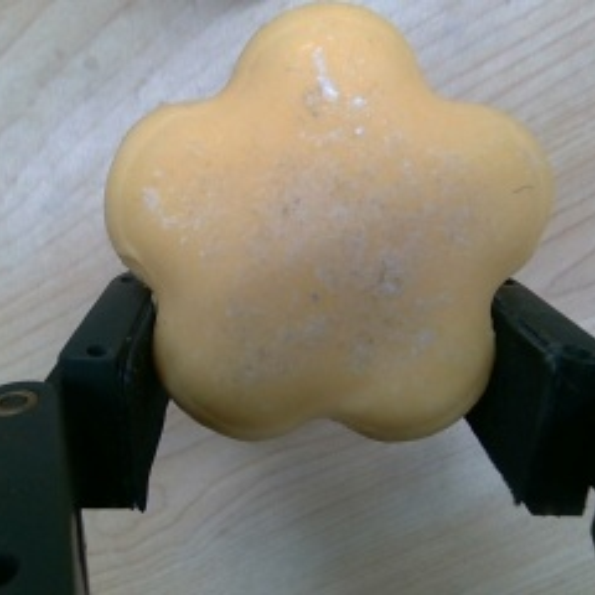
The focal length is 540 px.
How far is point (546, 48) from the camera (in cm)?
13.5
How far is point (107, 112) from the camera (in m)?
0.141
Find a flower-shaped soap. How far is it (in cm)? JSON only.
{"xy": [330, 199], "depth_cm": 7.3}
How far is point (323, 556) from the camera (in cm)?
15.8
